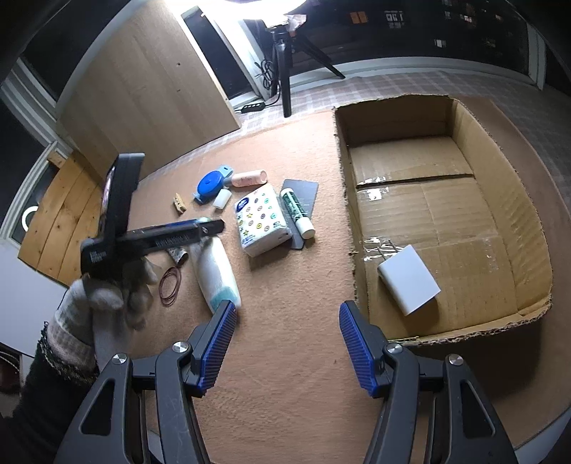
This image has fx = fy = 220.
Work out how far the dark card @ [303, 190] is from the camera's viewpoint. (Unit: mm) 277mm
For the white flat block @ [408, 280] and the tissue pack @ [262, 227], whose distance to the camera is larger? the tissue pack
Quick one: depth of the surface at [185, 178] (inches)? 17in
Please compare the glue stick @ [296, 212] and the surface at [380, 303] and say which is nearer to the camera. the surface at [380, 303]
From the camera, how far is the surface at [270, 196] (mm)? 255mm
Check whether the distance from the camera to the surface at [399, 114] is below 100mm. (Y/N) N
